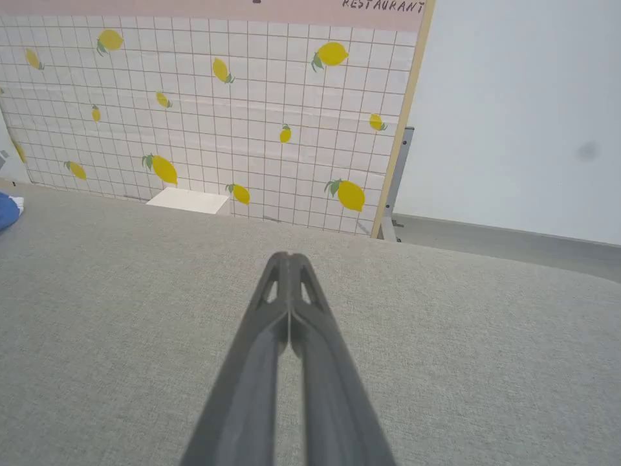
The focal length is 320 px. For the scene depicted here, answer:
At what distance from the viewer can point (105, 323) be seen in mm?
264

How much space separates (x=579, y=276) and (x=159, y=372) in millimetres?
518

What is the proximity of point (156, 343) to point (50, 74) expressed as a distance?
41.10 inches

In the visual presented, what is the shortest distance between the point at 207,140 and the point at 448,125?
0.708m

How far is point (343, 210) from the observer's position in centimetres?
95.9

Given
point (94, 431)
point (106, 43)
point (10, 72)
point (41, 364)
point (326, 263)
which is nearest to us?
point (94, 431)

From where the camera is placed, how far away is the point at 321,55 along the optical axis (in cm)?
76.0

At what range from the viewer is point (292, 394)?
235 mm

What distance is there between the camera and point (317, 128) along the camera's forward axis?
84.8 cm

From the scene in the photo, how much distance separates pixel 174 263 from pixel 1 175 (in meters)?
1.279

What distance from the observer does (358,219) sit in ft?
3.170

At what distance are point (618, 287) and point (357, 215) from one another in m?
0.596

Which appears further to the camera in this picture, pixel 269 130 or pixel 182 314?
pixel 269 130

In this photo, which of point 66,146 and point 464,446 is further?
point 66,146

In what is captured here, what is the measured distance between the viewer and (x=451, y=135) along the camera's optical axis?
994 mm

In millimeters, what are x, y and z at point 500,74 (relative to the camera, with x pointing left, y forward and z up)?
(-510, 897, 426)

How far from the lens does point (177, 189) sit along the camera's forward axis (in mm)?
1001

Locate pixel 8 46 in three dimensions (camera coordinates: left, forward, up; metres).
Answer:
(0.886, 0.819, 0.553)

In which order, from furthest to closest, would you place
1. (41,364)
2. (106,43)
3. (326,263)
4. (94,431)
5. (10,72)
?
1. (10,72)
2. (106,43)
3. (326,263)
4. (41,364)
5. (94,431)

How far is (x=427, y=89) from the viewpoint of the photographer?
0.935 m

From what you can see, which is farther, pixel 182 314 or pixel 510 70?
pixel 510 70

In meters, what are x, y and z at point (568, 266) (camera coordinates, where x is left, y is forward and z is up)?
(-0.814, 1.073, -0.107)

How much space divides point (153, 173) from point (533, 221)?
48.90 inches
